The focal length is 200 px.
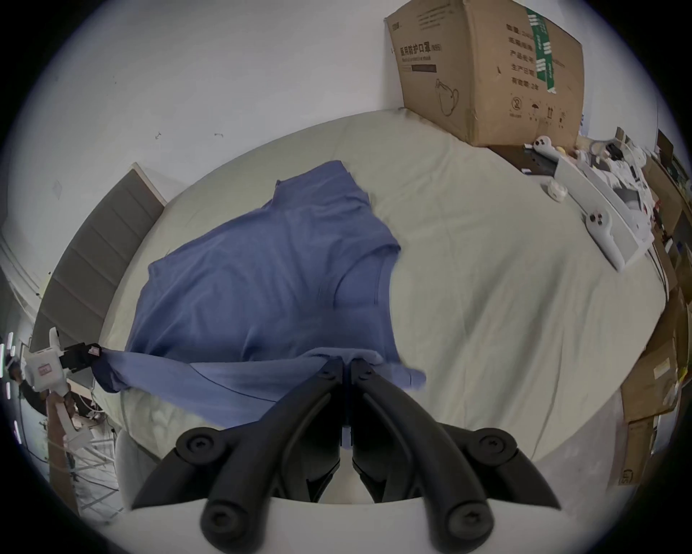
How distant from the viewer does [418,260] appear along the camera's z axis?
250 millimetres

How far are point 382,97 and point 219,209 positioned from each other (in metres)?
0.887

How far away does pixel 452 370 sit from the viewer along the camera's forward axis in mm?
170

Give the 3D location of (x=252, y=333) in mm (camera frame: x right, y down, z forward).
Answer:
(-119, 71, 237)

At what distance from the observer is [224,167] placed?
2.628 ft

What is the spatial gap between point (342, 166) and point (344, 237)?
0.803ft

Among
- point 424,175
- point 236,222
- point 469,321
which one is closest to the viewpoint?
point 469,321

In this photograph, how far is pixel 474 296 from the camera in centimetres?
20.5

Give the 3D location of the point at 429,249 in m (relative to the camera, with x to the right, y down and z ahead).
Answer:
(0.110, -0.037, 0.255)

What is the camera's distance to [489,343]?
17.2 centimetres

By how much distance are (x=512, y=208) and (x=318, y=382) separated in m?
0.382

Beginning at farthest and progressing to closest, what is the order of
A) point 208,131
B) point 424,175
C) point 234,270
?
point 208,131
point 424,175
point 234,270

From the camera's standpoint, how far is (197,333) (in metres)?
0.257

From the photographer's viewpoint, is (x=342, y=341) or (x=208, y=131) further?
(x=208, y=131)

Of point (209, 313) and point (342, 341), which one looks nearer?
point (342, 341)

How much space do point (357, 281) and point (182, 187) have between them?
4.311 ft

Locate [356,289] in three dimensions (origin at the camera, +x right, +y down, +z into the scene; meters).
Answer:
(0.013, 0.014, 0.241)

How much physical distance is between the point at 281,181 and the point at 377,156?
0.242 meters

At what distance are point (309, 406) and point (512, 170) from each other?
0.547 meters

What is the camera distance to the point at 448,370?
0.171 meters

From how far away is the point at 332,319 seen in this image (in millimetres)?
226

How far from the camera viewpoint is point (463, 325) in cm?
19.1

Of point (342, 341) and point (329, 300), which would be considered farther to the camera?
point (329, 300)
